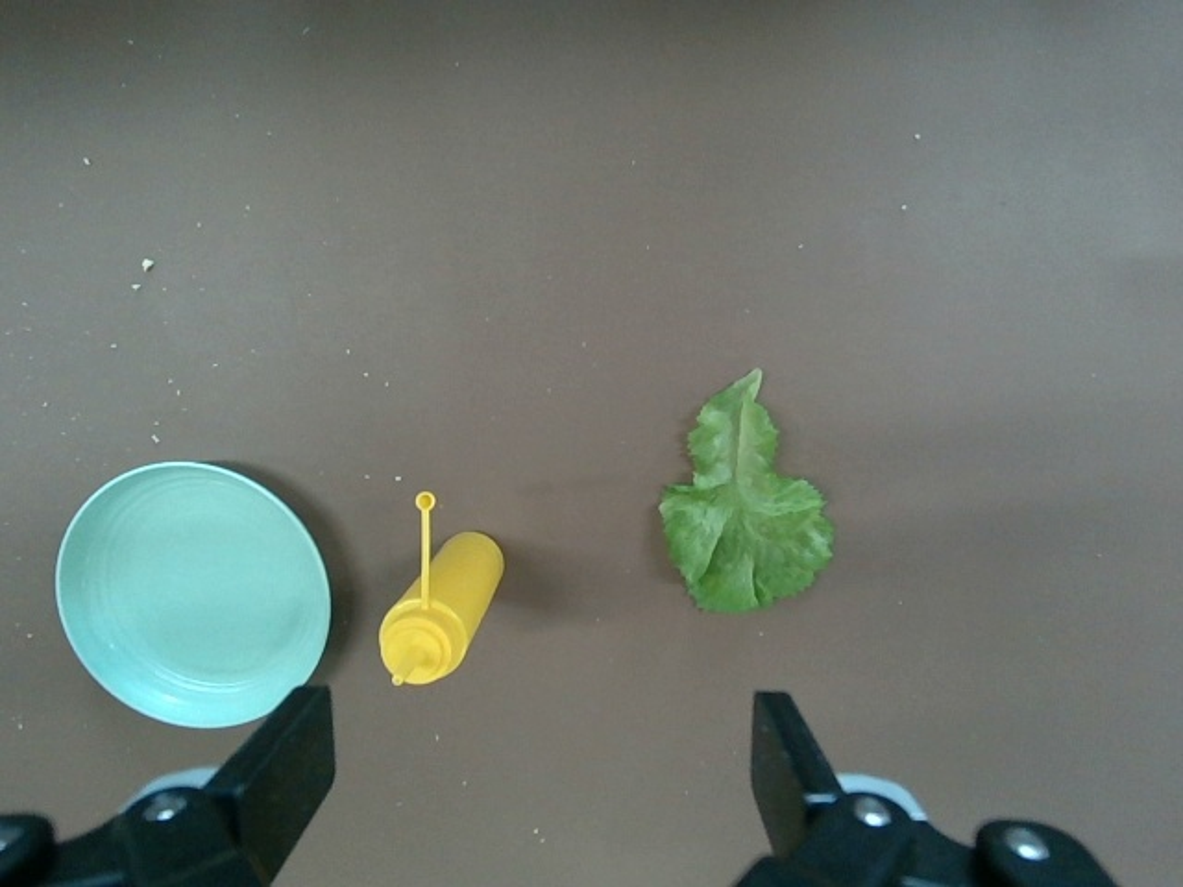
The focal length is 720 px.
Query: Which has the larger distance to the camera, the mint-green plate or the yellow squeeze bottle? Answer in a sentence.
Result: Ranking the mint-green plate and the yellow squeeze bottle by depth, the farther comes out as the mint-green plate.
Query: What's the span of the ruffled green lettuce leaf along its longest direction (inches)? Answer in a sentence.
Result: At full length, the ruffled green lettuce leaf measures close to 5.5 inches.
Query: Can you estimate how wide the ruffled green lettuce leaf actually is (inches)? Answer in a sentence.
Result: The true width of the ruffled green lettuce leaf is 3.7 inches.
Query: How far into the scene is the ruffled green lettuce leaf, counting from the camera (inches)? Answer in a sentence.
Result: The z-distance from the camera to the ruffled green lettuce leaf is 19.6 inches.
